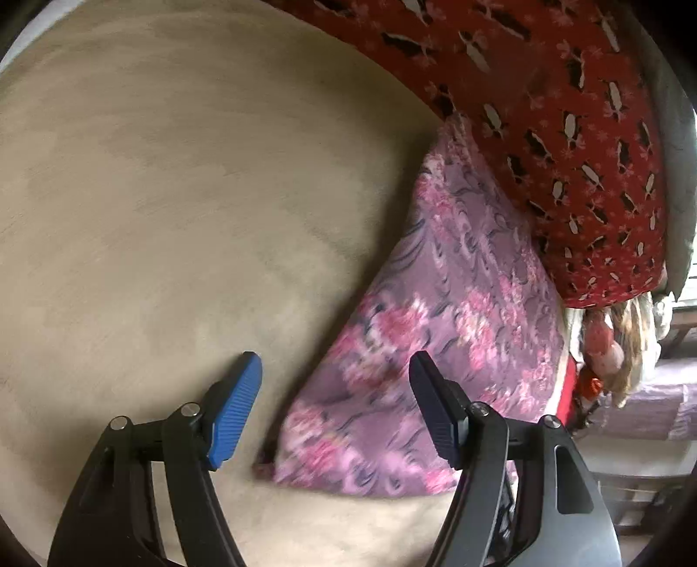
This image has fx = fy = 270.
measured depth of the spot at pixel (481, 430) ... 63 millimetres
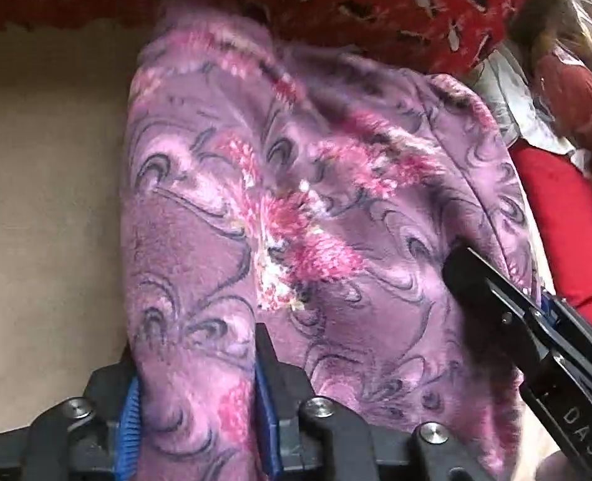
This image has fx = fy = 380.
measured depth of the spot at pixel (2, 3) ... 216 millimetres
